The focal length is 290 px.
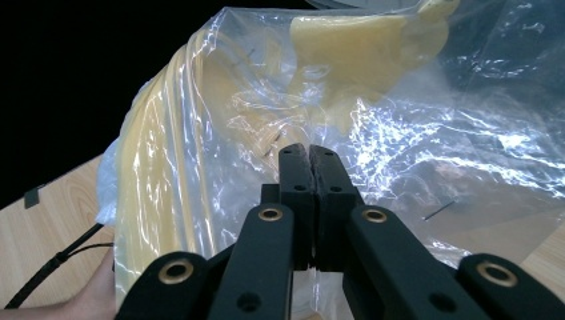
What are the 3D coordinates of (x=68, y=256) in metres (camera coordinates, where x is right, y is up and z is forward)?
(-0.211, -0.096, 0.284)

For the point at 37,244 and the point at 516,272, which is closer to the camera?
the point at 516,272

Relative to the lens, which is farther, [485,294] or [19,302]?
[19,302]

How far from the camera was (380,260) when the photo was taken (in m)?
0.059

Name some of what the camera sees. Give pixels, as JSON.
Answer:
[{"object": "wrapper", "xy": [373, 120]}]

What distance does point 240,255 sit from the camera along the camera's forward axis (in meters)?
0.060

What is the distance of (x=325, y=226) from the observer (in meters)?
0.080

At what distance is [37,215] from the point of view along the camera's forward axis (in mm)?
471

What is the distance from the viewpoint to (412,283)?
5.3 cm

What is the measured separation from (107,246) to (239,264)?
43.7 centimetres

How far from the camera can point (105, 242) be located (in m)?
0.414

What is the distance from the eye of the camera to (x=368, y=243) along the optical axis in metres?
0.064

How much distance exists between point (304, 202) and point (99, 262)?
42.6 centimetres

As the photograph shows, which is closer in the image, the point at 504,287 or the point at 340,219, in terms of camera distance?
the point at 504,287

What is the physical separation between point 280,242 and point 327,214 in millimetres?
20

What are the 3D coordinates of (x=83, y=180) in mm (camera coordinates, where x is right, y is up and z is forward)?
(-361, -38, 523)

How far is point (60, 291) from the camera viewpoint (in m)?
0.370
